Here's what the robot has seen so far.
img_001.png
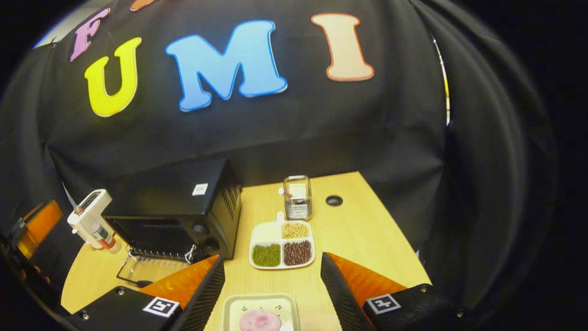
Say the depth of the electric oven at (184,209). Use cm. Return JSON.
{"value_cm": 31.6}
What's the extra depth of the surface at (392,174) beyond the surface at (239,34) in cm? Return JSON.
{"value_cm": 25.2}
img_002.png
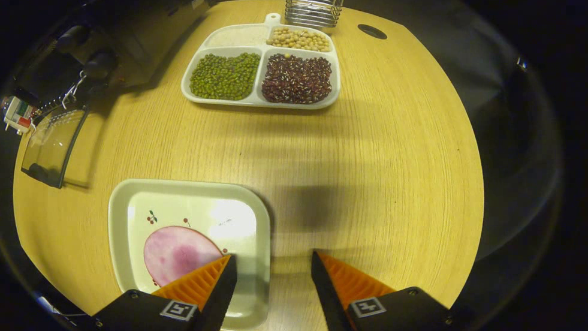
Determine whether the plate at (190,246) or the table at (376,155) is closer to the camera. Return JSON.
{"value": "plate"}
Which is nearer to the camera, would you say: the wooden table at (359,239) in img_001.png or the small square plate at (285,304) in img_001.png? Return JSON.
{"value": "small square plate"}
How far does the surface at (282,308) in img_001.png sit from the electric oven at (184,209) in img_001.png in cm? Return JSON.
{"value_cm": 30.0}
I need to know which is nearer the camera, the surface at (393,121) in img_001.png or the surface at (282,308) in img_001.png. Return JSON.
{"value": "surface at (282,308) in img_001.png"}
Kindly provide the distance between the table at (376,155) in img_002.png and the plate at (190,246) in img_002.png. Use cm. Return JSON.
{"value_cm": 18.6}
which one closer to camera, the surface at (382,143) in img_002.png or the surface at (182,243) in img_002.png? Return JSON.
{"value": "surface at (182,243) in img_002.png"}
